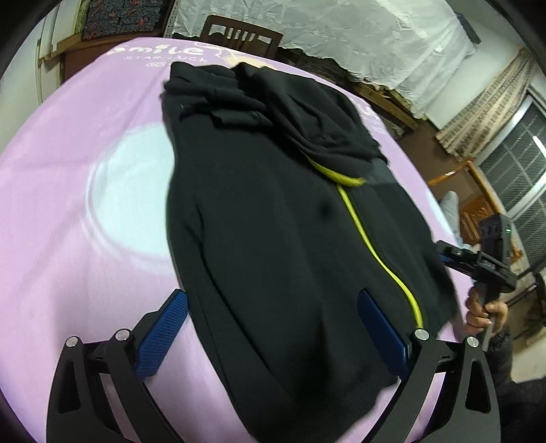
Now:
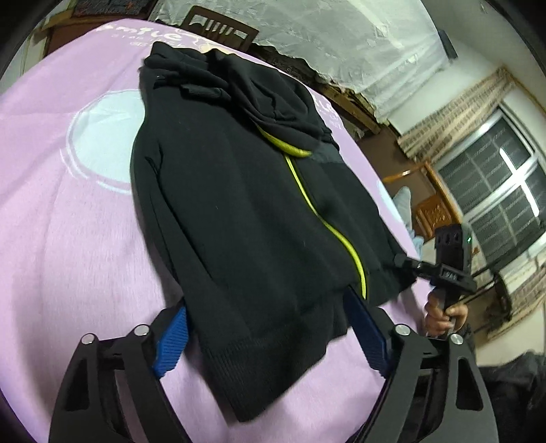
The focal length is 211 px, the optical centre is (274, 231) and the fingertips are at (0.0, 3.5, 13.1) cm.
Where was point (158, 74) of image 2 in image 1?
[183, 104]
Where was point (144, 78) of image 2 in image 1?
[167, 109]
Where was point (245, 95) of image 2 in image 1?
[288, 119]
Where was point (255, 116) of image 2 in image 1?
[303, 146]
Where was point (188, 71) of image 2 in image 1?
[218, 96]
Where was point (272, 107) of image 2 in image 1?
[319, 129]
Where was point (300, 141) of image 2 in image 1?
[354, 169]
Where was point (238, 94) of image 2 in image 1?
[280, 119]
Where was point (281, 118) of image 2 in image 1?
[332, 144]
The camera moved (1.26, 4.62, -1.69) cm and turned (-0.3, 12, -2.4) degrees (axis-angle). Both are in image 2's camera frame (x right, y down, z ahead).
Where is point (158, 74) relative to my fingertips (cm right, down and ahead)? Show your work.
Same point in image 1: (183, 104)
Lens distortion: too large to triangulate
Depth by eye ~ 17.1 cm
Right of the camera ~ -13.9 cm
Down from the camera ~ -18.8 cm
From the fingertips = (right, down, depth) - fingertips = (-13.9, -18.8, 17.1) - (0.0, 3.5, 13.1) = (-13.9, -22.3, 4.0) cm
Between the fingers? no
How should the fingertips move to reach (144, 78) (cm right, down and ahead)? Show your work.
Same point in image 1: (167, 109)
Lens distortion: too large to triangulate
Depth by eye ~ 15.8 cm
Right of the camera ~ -15.0 cm
Down from the camera ~ -17.6 cm
From the fingertips = (right, down, depth) - fingertips = (-15.0, -17.6, 15.8) - (0.0, 3.5, 13.1) = (-15.0, -21.1, 2.7) cm
Between the fingers? no
